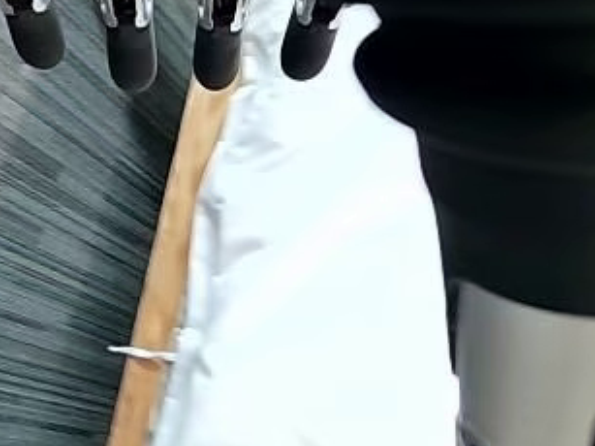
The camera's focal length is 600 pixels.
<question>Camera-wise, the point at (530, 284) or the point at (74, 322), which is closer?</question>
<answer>the point at (530, 284)</answer>
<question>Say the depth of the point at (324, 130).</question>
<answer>23.9 inches</answer>
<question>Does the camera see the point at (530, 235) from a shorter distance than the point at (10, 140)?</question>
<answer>yes</answer>
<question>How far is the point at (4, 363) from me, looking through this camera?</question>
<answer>31.6 inches</answer>
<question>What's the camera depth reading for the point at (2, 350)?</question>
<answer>31.5 inches</answer>
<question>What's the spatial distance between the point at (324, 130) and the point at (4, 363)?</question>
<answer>21.7 inches</answer>
